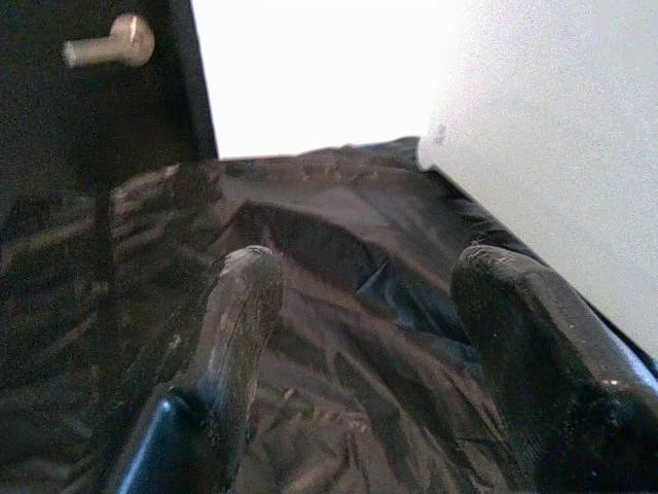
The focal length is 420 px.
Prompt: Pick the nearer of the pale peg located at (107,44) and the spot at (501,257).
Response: the spot at (501,257)

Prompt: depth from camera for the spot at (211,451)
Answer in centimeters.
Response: 6.2 cm

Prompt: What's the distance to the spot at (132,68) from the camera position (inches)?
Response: 25.2 in

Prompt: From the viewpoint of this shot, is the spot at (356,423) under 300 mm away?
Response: yes

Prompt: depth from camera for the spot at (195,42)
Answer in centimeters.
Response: 63.0 cm

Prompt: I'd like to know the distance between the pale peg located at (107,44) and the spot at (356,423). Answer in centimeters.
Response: 64.3 cm

